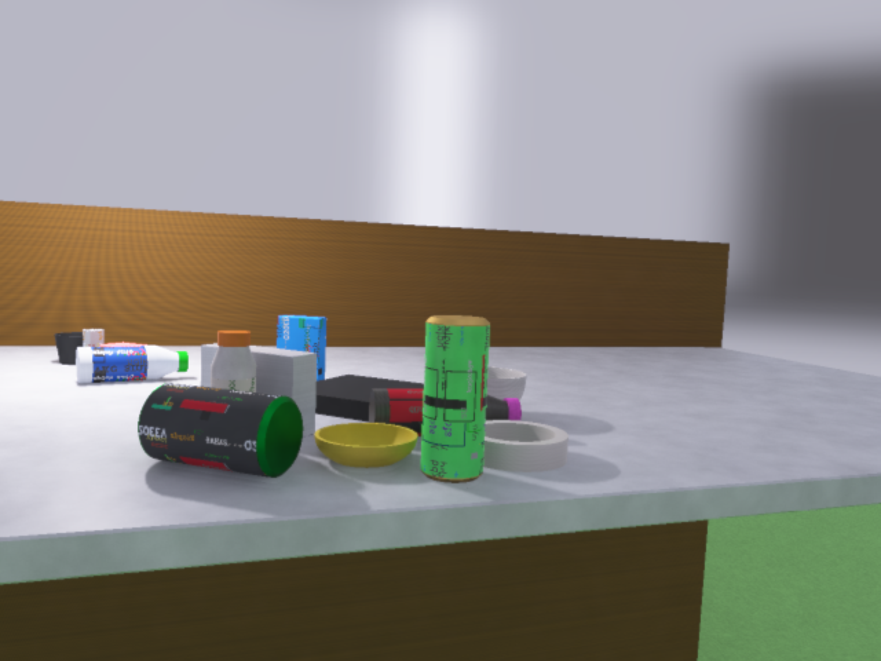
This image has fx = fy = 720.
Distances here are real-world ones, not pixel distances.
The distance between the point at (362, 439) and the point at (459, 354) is 0.165 m.
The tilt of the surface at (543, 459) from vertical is 0 degrees.
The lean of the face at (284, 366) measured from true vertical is 0 degrees.
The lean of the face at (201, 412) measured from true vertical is 35 degrees.
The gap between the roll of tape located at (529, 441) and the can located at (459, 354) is 0.013 m.
